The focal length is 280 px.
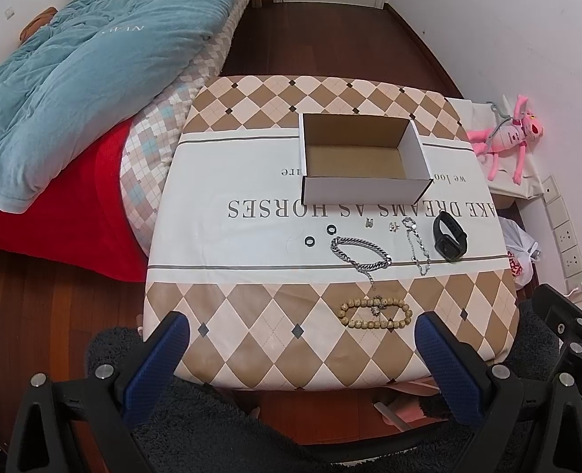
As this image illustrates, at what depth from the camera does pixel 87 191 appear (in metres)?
0.372

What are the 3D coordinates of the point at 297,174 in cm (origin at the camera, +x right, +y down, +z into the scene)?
(0.9, -9.5, 41.8)

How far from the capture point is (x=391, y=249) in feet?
1.215

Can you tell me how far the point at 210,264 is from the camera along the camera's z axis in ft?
1.187

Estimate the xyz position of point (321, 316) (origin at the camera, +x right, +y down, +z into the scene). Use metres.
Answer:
(0.039, 0.102, 0.335)

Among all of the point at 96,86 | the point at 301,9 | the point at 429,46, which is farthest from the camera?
the point at 301,9

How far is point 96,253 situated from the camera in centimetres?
50.9

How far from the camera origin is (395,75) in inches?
48.79

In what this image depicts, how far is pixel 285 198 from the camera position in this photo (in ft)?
1.318

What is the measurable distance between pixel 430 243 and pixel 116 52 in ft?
2.078

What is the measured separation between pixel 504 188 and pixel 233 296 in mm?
907

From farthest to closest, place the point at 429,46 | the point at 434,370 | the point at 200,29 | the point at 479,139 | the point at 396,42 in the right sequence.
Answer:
1. the point at 396,42
2. the point at 429,46
3. the point at 479,139
4. the point at 200,29
5. the point at 434,370

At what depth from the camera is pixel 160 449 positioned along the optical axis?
0.217 meters

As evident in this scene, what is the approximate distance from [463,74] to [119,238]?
1.566 meters

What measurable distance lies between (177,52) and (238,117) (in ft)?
0.684

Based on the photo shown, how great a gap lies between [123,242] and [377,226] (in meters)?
0.447

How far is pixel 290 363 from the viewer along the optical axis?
1.023 feet

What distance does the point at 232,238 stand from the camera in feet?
1.235

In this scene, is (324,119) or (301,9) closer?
(324,119)

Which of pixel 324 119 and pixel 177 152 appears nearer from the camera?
pixel 324 119

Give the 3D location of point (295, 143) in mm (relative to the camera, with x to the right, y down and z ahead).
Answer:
(8, -156, 443)

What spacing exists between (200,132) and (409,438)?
62.0cm
